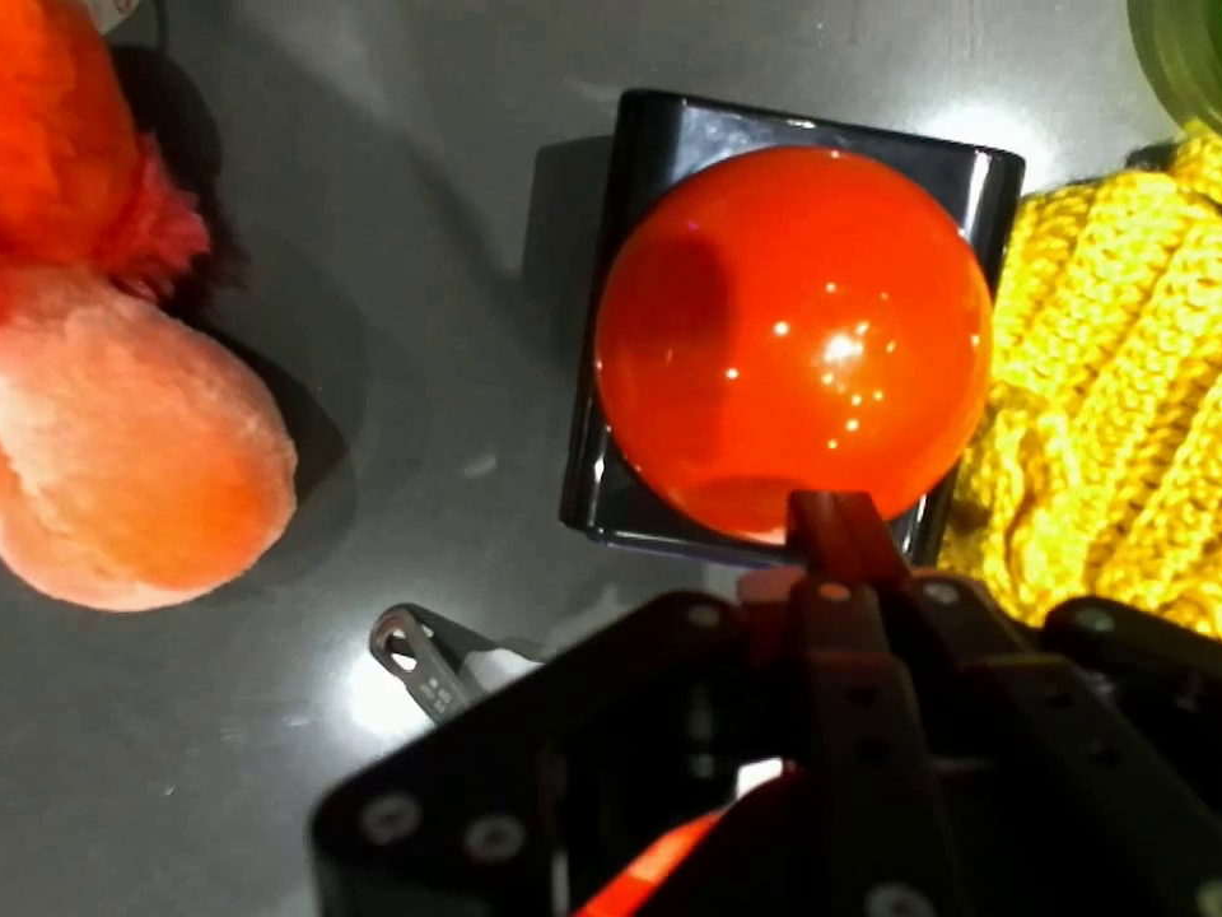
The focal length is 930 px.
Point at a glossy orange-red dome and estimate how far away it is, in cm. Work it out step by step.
Pixel: (796, 322)
Edge pixels: (597, 383), (988, 300)
Size in the image = √((988 - 597)² + (383 - 300)²) = 400 px
True size ≈ 8.3 cm
Distance from the camera = focal length × true size / size in the image = 930 × 8.3 / 400 = 19.3 cm
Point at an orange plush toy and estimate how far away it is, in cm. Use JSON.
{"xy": [26, 224], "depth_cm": 23.3}
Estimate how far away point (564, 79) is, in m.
0.283
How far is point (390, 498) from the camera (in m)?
0.312
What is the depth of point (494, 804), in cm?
8.8
